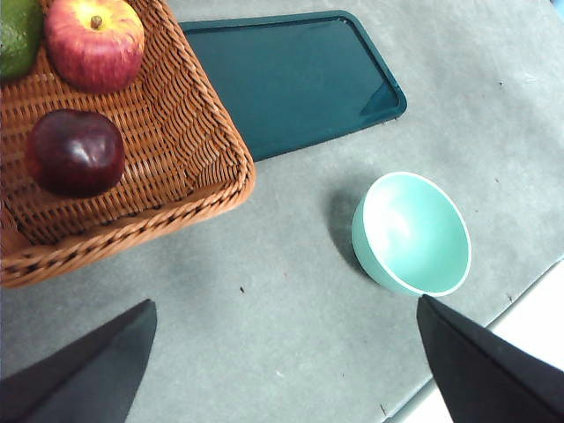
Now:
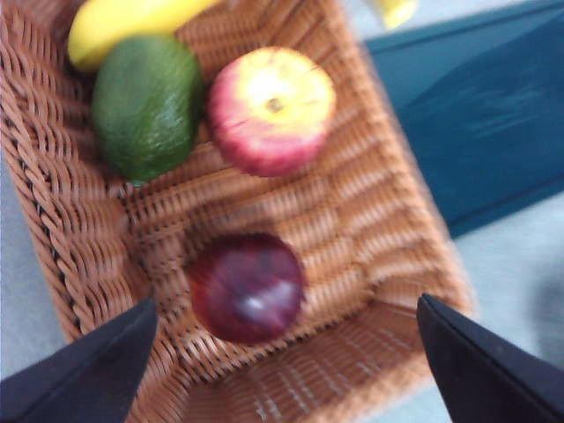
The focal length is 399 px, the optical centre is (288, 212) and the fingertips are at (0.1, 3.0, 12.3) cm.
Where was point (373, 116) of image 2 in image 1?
[180, 43]
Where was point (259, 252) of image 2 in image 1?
[83, 113]
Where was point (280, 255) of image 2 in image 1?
[102, 118]
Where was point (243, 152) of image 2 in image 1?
[69, 49]
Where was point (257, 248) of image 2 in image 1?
[82, 111]
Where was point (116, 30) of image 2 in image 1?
out of view
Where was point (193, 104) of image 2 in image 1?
[33, 25]
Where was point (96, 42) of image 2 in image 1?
out of view
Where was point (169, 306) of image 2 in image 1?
[12, 187]
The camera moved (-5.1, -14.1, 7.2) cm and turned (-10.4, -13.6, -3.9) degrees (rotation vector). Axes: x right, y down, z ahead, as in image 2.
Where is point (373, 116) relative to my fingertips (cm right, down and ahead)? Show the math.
In image 1: (180, 43)
Lens distortion: small
Without the rotation = (180, 43) rotated by (10.4, 13.6, 3.9) degrees = (287, -48)
Parallax in y = -48 - 116 = -164 px
Pixels from centre = -48 - 212 = -260 px
Depth = (focal length * move down - pixels from centre * move ahead) / parallax = (399 * (-14.1) - (-260) * 7.2) / (-164) = (-5625.9 - (-1872)) / (-164) = -3753.9 / (-164) = 22.9 cm
Right of the camera = (x - centre x) * depth / focal length = (373 - 288) * 22.9 / 399 = 4.9 cm
Down from the camera = (y - centre y) * depth / focal length = (116 - 212) * 22.9 / 399 = -5.5 cm
From the fingertips = (right, down, depth) - fingertips = (4.9, -5.5, 22.9) - (0.1, 3.0, 12.3) = (4.8, -8.5, 10.6) cm
Between the fingers? no
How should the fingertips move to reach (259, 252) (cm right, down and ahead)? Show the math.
In image 1: (83, 113)
Lens distortion: small
Without the rotation = (83, 113) rotated by (10.4, 13.6, 3.9) degrees = (192, 33)
Parallax in y = 33 - 252 = -219 px
Pixels from centre = 33 - 212 = -179 px
Depth = (focal length * move down - pixels from centre * move ahead) / parallax = (399 * (-14.1) - (-179) * 7.2) / (-219) = (-5625.9 - (-1288.8)) / (-219) = -4337.1 / (-219) = 19.8 cm
Right of the camera = (x - centre x) * depth / focal length = (259 - 288) * 19.8 / 399 = -1.4 cm
Down from the camera = (y - centre y) * depth / focal length = (252 - 212) * 19.8 / 399 = 2.0 cm
From the fingertips = (right, down, depth) - fingertips = (-1.4, 2.0, 19.8) - (0.1, 3.0, 12.3) = (-1.5, -1.0, 7.5) cm
Between the fingers? no
